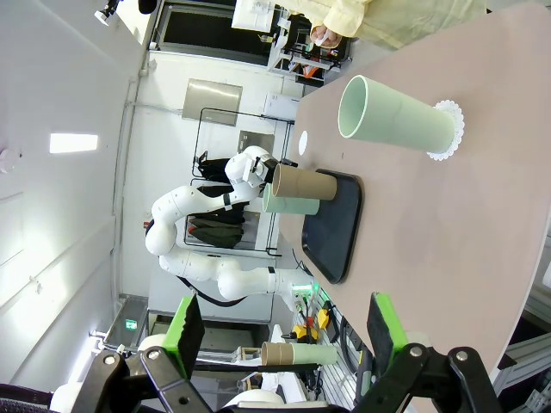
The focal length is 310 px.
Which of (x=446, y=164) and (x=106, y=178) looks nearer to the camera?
(x=446, y=164)

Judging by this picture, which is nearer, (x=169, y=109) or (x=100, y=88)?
(x=100, y=88)

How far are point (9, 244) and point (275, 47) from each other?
328.8cm

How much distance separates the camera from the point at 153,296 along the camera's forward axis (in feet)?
14.855

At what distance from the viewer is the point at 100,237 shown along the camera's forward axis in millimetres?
3594

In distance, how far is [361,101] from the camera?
41.8 centimetres

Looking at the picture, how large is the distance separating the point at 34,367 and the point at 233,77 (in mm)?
4344

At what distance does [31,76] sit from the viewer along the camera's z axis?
152.1cm

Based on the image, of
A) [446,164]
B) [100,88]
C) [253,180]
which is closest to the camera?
[446,164]

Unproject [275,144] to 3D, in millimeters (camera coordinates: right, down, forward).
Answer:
(-35, -1074, 4514)

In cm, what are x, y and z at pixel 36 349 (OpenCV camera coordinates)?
(-208.2, 114.7, 193.7)

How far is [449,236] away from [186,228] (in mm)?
4380

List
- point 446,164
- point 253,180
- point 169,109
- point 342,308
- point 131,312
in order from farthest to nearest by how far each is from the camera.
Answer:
1. point 131,312
2. point 169,109
3. point 253,180
4. point 342,308
5. point 446,164

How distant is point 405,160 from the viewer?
521 mm

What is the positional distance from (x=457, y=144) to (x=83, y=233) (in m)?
3.652

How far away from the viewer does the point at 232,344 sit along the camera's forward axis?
497.1 centimetres

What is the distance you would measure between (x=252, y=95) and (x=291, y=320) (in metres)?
3.187

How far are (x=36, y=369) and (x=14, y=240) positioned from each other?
118.8cm

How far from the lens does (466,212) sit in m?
0.365

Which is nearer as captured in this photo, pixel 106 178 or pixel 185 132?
pixel 106 178

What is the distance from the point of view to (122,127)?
12.825ft

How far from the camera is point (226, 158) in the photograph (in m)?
4.375

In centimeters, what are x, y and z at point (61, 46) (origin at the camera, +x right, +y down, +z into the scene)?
(-172.2, -136.5, 178.5)
